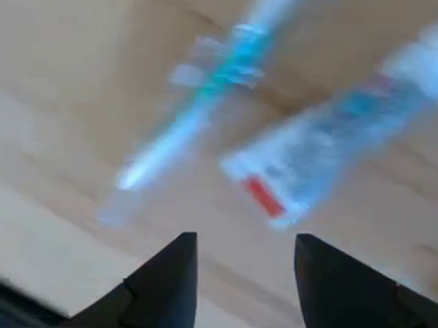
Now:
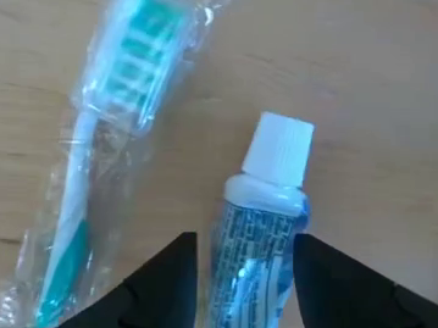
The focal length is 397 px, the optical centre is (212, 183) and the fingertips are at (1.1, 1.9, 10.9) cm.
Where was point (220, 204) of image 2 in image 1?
[378, 64]
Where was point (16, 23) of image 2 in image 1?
out of view
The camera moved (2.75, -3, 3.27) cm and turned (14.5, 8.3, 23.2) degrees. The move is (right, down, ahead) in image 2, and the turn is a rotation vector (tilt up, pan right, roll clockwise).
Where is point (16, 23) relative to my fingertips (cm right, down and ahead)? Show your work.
In image 1: out of view, so can't triangulate
Depth by eye ≈ 10.5 cm
Right of the camera = (x - centre x) × depth / focal length = (16 - 212) × 10.5 / 397 = -5.2 cm
Down from the camera = (y - centre y) × depth / focal length = (23 - 183) × 10.5 / 397 = -4.2 cm
Offset = (right, down, depth) - fingertips = (-5.2, -4.2, 10.5) - (1.1, 1.9, 10.9) = (-6.3, -6.1, -0.4) cm
Would closing now pinch that exact spot? no
